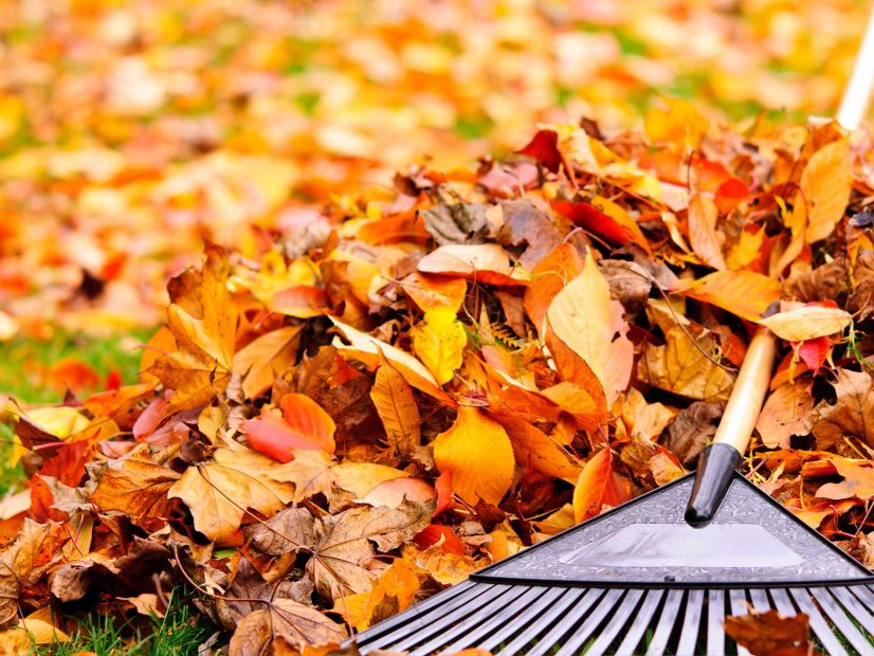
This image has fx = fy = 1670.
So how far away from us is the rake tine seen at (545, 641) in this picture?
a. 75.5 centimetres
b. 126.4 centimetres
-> b.
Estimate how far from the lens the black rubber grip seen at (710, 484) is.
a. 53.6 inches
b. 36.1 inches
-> a.
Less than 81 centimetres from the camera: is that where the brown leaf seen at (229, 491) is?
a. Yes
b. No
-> b.
